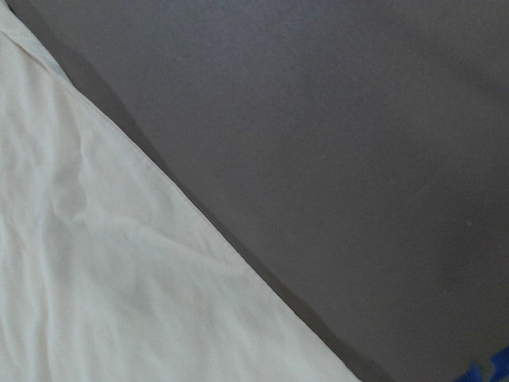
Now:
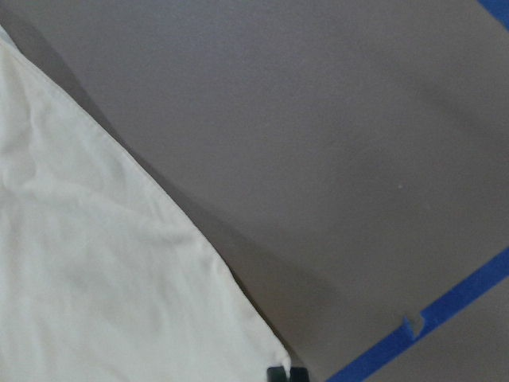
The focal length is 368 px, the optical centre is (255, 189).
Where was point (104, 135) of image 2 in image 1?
[154, 167]
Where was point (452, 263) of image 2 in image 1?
out of view
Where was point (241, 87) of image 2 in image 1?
[294, 121]
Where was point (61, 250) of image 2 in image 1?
[110, 281]
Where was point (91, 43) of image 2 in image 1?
[140, 74]
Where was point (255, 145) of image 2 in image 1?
[309, 181]
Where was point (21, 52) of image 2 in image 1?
[71, 83]
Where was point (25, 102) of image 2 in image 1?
[76, 132]
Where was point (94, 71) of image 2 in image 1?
[144, 102]
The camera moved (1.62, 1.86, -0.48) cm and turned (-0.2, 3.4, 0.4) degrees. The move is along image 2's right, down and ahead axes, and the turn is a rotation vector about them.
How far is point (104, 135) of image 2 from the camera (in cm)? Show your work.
In image 1: (154, 167)
Lens distortion: small
Corrected for the turn = (154, 167) rotated by (0.2, -3.4, -0.4) degrees = (130, 166)
Shift in y = 166 - 135 = 31 px
Pixels from centre = 166 - 189 = -23 px
Depth = (focal length × move down - pixels from centre × move ahead) / shift = (368 × 1.86 - (-23) × (-0.48)) / 31 = (684.48 - 11.04) / 31 = 673.44 / 31 = 21.7 cm
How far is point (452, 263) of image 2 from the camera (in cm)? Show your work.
In image 1: out of view, so can't triangulate
Depth by eye ≈ 17.3 cm
